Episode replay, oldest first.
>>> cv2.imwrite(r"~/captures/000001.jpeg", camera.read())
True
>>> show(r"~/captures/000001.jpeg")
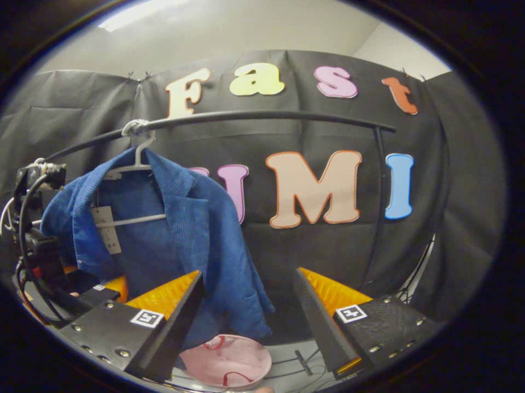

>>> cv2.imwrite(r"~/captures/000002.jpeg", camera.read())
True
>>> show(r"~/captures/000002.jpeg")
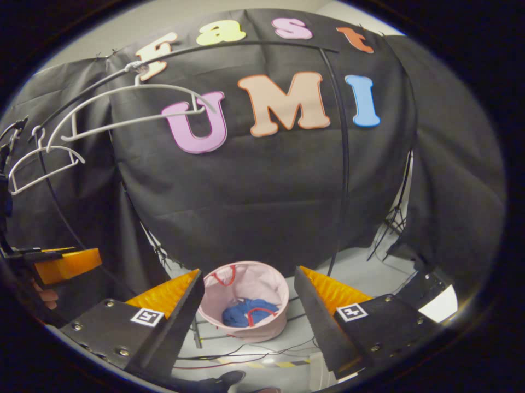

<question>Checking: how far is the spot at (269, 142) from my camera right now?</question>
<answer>That's 71.2 cm.</answer>
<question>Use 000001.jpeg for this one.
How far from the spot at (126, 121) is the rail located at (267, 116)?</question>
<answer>Around 89.4 cm.</answer>
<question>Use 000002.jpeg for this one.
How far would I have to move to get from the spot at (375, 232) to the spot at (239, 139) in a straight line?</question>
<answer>I'd say 114.8 cm.</answer>
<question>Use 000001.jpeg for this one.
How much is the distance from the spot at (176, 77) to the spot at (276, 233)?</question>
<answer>105.7 cm</answer>
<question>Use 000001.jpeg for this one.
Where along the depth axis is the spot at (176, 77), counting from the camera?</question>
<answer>Approximately 66.6 cm.</answer>
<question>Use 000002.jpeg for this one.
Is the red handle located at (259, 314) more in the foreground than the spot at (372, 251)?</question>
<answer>yes</answer>
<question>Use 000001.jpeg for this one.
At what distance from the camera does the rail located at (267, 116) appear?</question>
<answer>Close to 26.5 cm.</answer>
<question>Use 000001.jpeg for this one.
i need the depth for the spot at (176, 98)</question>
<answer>About 66.9 cm.</answer>
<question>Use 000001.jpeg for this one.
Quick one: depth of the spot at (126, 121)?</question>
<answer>The depth is 65.9 cm.</answer>
